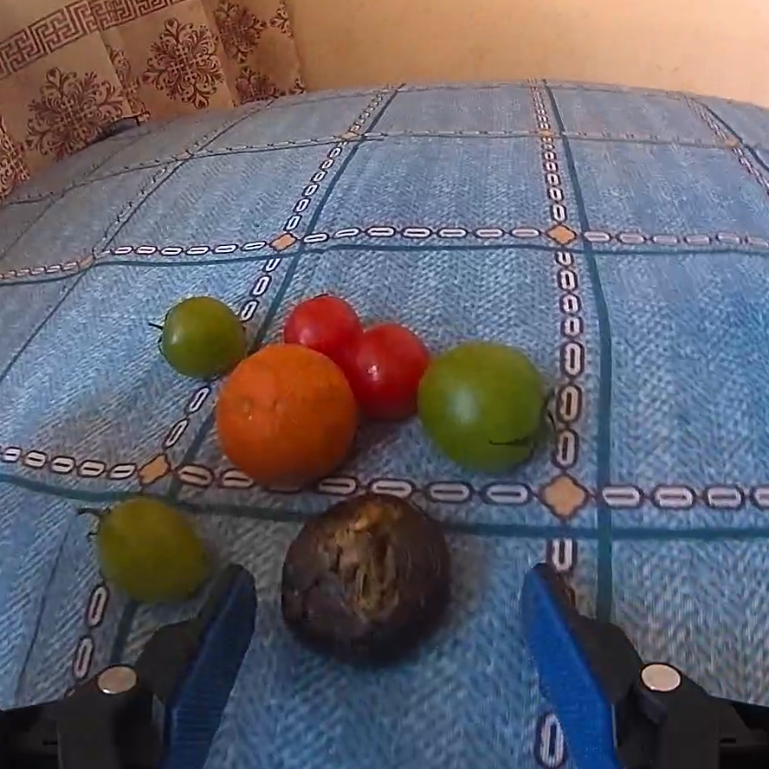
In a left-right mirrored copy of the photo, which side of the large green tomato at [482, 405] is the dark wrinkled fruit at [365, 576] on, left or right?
right

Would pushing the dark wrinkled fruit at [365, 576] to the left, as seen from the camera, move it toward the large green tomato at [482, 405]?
no

